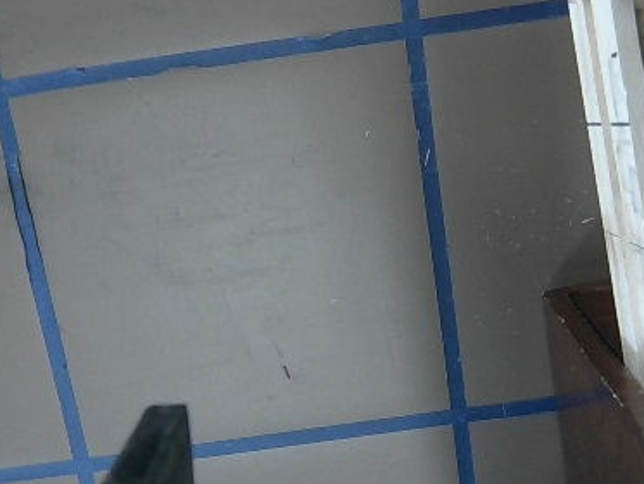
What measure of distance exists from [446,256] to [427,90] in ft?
0.319

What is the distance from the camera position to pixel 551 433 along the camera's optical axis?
1.618 ft

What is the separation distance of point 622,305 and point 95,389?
31.6 cm

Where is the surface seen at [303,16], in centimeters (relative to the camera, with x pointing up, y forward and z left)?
(12.5, 44.4, 1.0)

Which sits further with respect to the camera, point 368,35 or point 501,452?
point 501,452

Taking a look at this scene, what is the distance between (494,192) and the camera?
460 millimetres

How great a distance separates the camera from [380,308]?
48.0cm

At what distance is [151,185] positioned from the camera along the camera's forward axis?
47.1cm

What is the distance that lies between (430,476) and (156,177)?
0.811ft

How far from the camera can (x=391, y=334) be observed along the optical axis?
484mm

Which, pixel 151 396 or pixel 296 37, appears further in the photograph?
pixel 151 396

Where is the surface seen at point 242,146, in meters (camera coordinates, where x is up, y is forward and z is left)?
(0.055, 0.463, 0.045)

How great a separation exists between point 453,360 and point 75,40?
28.5 centimetres

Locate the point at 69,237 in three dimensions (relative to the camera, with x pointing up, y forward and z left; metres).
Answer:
(0.003, 0.481, 0.146)

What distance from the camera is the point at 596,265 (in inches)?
18.41

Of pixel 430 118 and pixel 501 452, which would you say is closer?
pixel 430 118

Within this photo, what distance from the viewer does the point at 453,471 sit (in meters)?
0.502

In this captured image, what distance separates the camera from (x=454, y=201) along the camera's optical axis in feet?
1.518

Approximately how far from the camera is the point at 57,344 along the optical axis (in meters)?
0.497

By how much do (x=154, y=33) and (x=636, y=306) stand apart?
11.47 inches

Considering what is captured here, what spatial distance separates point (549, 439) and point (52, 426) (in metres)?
0.306
